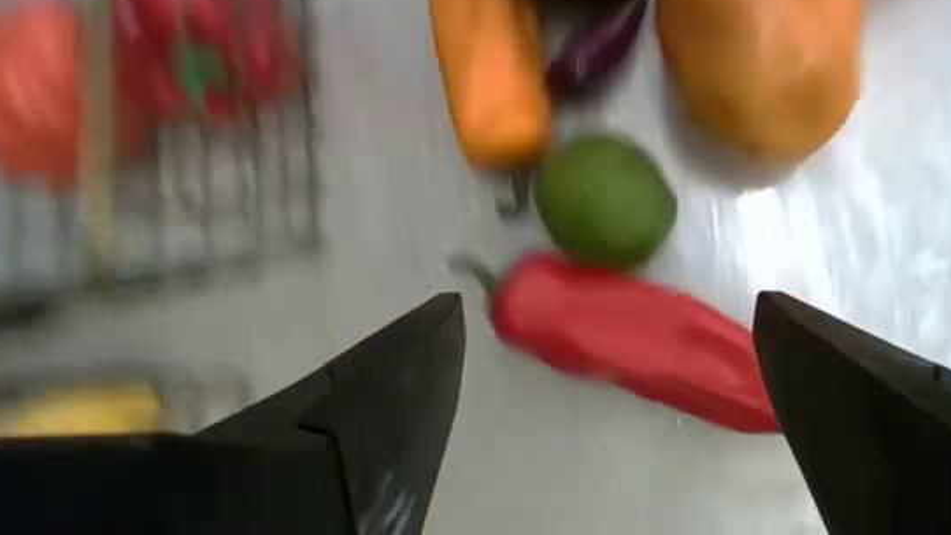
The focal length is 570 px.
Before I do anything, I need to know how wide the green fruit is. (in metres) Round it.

The real-world width of the green fruit is close to 0.05 m.

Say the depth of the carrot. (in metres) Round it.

The camera's distance to the carrot comes out to 0.22 m.

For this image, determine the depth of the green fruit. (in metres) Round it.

Along the camera's viewing axis, the green fruit is 0.20 m out.

